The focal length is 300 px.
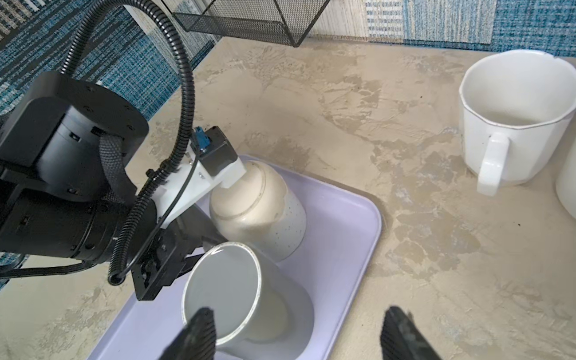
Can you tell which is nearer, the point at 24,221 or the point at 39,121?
the point at 39,121

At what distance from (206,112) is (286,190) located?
1.120ft

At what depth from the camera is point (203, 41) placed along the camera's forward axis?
0.782 m

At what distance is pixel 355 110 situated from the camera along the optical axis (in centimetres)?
44.4

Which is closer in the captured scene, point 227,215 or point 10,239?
point 10,239

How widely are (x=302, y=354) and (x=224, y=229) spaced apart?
0.139 metres

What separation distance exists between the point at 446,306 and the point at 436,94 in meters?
0.257

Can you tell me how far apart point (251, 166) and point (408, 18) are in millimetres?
355

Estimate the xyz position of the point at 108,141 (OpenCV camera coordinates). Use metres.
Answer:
(-0.115, -0.024, 0.196)

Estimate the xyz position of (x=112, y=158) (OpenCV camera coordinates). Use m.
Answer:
(-0.116, -0.014, 0.203)

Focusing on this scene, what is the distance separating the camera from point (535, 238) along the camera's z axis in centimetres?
27.7

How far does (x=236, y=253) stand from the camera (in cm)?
26.1

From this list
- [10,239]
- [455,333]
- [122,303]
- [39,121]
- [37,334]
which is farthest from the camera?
[37,334]

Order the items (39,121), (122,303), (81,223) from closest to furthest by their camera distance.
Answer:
(39,121) → (81,223) → (122,303)

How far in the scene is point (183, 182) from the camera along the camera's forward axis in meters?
0.267

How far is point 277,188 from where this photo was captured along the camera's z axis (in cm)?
32.1

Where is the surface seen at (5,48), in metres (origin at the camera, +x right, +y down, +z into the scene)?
(-0.491, -0.216, 0.524)

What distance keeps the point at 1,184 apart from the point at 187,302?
147 mm

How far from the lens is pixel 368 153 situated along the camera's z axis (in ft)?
1.305

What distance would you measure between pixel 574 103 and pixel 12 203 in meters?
0.395

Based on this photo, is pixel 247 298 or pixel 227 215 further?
pixel 227 215

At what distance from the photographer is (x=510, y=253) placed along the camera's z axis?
280 mm

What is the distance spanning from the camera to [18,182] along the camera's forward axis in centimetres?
19.2
